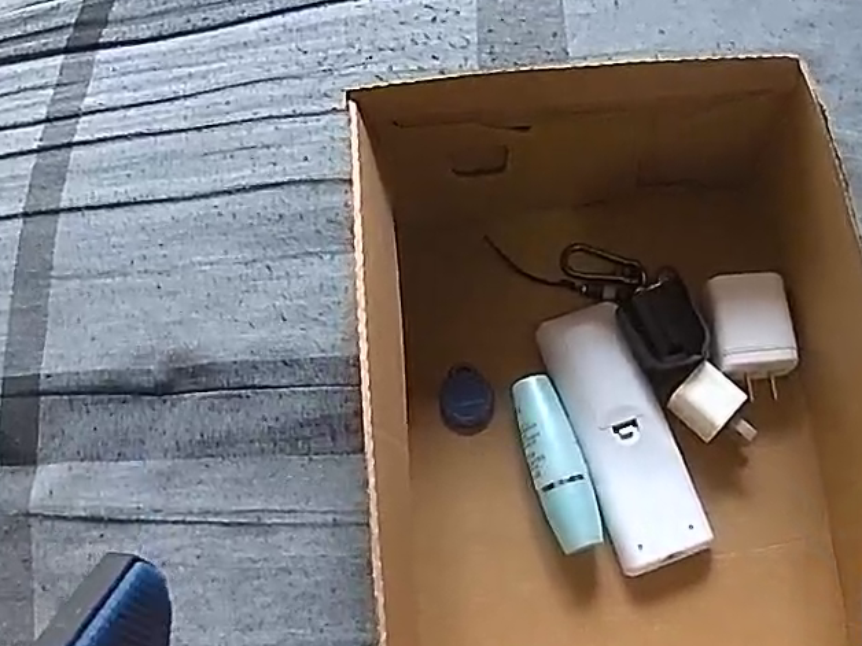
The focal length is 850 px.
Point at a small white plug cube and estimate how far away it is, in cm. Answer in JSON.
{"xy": [706, 402], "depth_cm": 40.2}
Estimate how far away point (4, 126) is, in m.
0.500
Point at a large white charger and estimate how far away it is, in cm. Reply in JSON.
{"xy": [752, 323], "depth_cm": 41.9}
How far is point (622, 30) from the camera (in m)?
0.515
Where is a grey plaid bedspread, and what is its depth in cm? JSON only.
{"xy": [195, 29], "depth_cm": 52.9}
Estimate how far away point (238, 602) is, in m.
0.392
